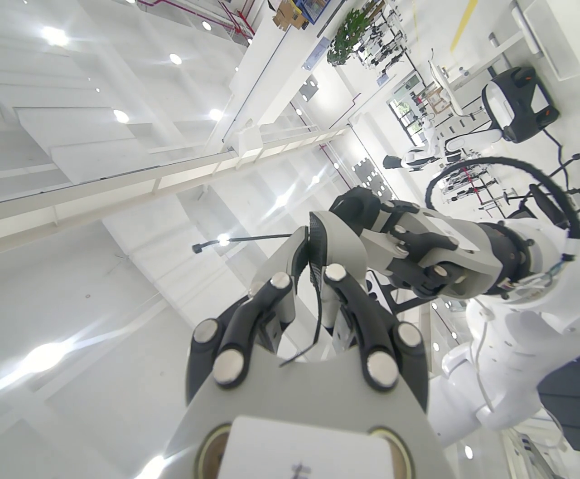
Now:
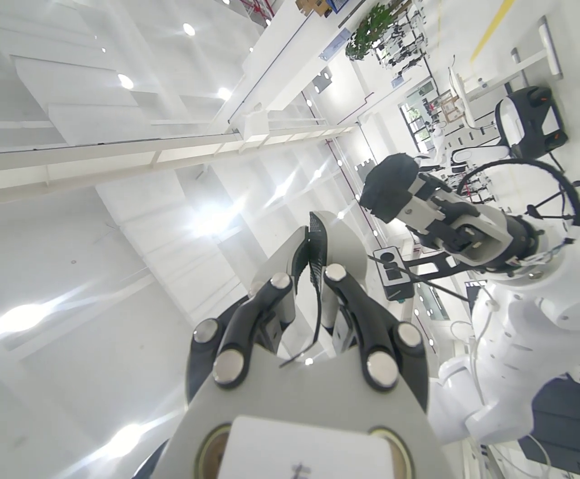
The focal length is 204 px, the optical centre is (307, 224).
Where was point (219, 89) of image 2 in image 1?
[210, 111]
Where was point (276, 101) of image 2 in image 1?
[266, 115]
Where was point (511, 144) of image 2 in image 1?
[503, 126]
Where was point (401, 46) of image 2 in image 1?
[381, 45]
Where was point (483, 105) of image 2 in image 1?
[469, 92]
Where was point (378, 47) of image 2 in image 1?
[358, 49]
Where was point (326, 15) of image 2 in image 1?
[304, 27]
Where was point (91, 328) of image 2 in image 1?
[111, 360]
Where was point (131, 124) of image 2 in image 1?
[130, 155]
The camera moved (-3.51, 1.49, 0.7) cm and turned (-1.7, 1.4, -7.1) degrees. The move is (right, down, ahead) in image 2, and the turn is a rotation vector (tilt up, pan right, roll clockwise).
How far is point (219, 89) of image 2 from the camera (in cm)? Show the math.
In image 1: (210, 111)
Lens distortion: small
Corrected for the turn = (210, 111) rotated by (1.7, -1.4, 7.1) degrees = (218, 90)
Shift in x = 218 − 219 = -1 px, too small to triangulate
Depth by eye ≈ 621.4 cm
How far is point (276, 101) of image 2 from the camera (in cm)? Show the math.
In image 1: (266, 115)
Lens distortion: small
Corrected for the turn = (266, 115) rotated by (1.7, -1.4, 7.1) degrees = (275, 102)
Shift in x = 275 − 276 = -1 px, too small to triangulate
Depth by eye ≈ 614.2 cm
